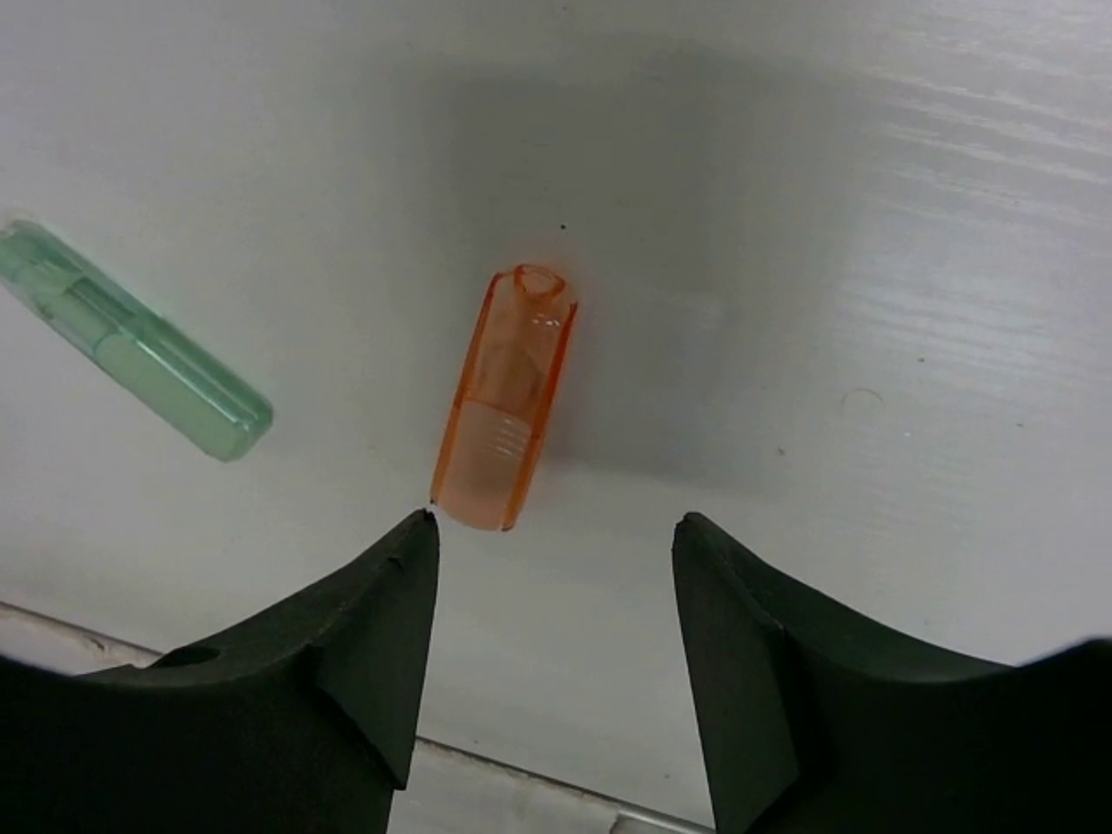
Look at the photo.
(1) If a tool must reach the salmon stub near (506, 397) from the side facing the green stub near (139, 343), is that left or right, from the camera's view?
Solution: Left.
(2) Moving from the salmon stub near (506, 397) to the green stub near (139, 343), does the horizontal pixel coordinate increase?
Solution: No.
